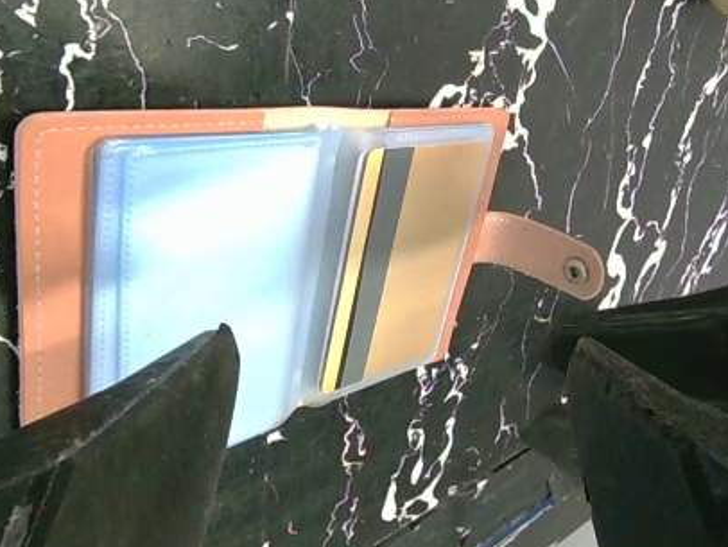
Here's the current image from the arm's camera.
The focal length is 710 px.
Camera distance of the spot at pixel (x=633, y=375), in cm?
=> Roughly 11.2 centimeters.
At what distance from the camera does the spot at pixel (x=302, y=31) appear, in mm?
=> Roughly 179 millimeters.
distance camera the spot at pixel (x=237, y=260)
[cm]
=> Roughly 18.6 centimeters.
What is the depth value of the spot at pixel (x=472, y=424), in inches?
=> Roughly 13.3 inches.
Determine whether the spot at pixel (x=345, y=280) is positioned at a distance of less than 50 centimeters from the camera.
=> Yes.
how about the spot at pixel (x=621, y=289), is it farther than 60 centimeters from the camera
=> No.
